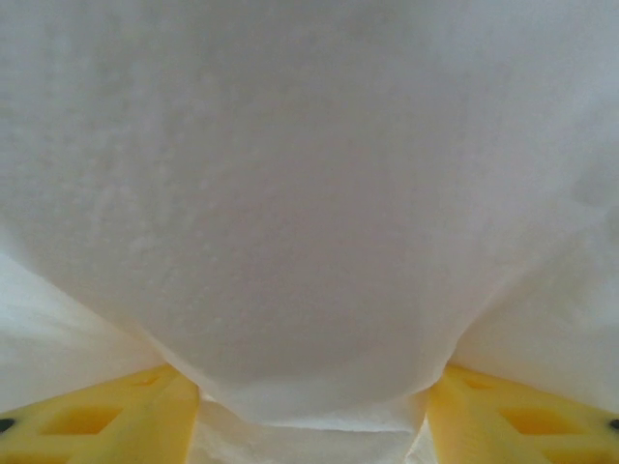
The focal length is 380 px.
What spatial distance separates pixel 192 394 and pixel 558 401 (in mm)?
78

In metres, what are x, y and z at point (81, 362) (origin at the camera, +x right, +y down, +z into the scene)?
(-0.049, 0.027, 0.081)

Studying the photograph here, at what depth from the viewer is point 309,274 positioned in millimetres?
72

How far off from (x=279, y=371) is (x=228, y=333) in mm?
13

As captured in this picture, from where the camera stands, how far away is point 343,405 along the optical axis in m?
0.079

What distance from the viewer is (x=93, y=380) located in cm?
8.2

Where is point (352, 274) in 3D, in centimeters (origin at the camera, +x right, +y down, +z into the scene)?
(0.8, 0.7, 7.3)

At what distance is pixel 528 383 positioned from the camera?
0.259ft

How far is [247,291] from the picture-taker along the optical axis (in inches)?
2.84

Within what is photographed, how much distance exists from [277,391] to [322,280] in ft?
0.087

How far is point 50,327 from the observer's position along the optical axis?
3.08 inches

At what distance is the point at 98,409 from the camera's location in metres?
0.071

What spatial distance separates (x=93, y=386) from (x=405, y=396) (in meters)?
0.066

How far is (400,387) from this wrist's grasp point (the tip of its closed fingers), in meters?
0.024

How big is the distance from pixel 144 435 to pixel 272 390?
2.5cm

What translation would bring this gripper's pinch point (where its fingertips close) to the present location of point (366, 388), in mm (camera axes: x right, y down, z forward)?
(11, -5, -15)

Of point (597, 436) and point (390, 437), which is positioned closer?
point (597, 436)

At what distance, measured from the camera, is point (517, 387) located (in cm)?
7.6

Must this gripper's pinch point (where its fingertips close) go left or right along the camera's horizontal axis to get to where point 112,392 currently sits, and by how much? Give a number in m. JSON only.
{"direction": "left", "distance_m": 0.039}

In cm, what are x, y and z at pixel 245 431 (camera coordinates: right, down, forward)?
(-1.5, 4.6, 8.9)

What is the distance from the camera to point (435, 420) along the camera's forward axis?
8.6 cm
